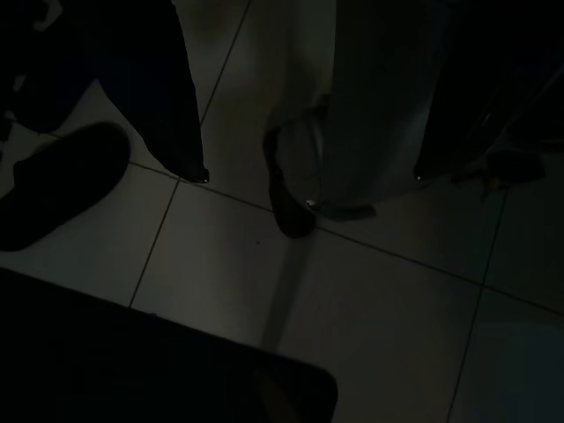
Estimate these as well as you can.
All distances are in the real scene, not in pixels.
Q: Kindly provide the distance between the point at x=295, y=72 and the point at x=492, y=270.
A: distance from the point at x=295, y=72 to the point at x=492, y=270 is roughly 49.8 centimetres
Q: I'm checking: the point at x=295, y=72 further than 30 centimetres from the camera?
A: yes
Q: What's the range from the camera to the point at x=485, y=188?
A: The point at x=485, y=188 is at a depth of 63.0 centimetres.
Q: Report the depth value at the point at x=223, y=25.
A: The point at x=223, y=25 lies at roughly 61.6 centimetres from the camera.
